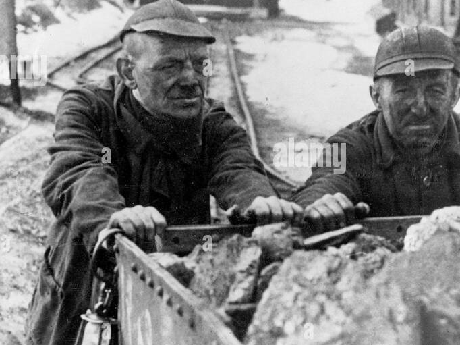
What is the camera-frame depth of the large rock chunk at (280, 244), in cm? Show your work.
Opposite edges: (251, 237), (302, 237)
Actual size parallel to the image plane ≈ 12.2 cm
Apparent size = 302 - 251 = 51 px
Focal length ≈ 950 px
Depth = focal length × actual size / apparent size = 950 × 12.2 / 51 = 227.3 cm
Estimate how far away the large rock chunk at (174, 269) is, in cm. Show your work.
Opposite edges: (151, 253), (189, 284)
Actual size parallel to the image plane ≈ 11.7 cm
Apparent size = √((189 - 151)² + (284 - 253)²) = 49 px
Depth = focal length × actual size / apparent size = 950 × 11.7 / 49 = 226.8 cm
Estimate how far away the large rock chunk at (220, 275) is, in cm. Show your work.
Opposite edges: (187, 262), (261, 262)
Actual size parallel to the image plane ≈ 16.6 cm
Apparent size = 261 - 187 = 74 px
Depth = focal length × actual size / apparent size = 950 × 16.6 / 74 = 213.1 cm
